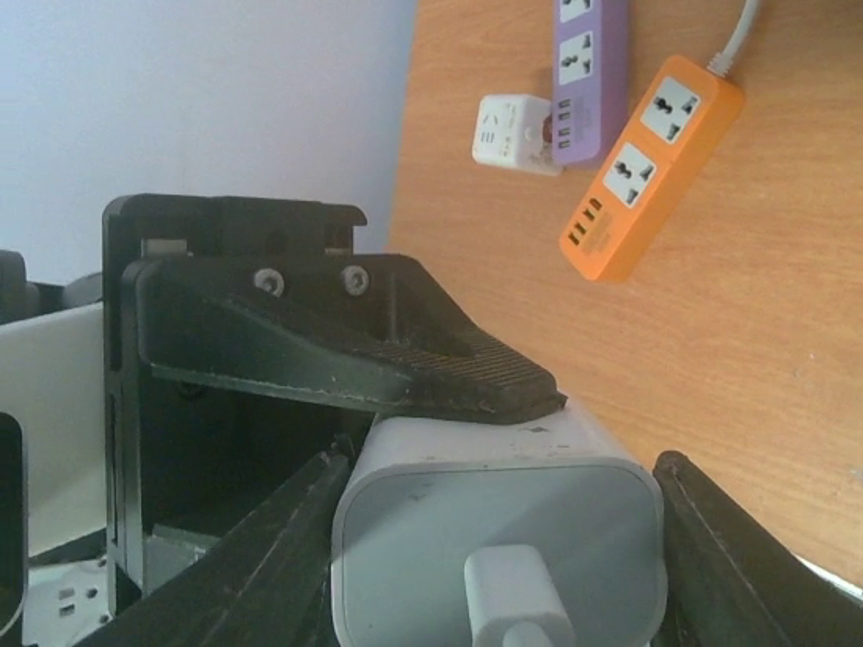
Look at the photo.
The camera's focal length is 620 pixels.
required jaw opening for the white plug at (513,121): 0.06m
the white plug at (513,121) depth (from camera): 0.47m
